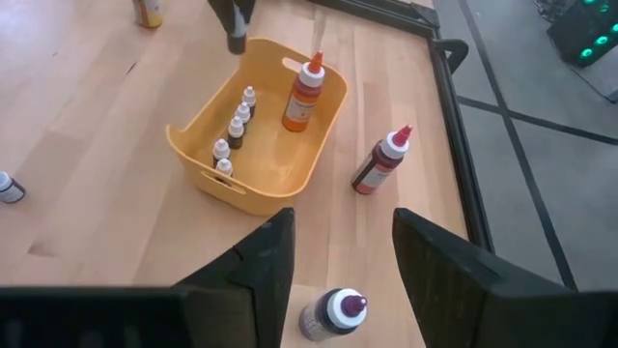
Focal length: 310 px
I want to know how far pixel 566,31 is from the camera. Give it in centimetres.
295 cm
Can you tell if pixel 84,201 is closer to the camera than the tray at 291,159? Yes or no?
yes
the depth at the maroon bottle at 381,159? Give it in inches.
14 in
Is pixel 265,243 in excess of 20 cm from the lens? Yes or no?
no
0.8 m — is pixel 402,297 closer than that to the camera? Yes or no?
yes
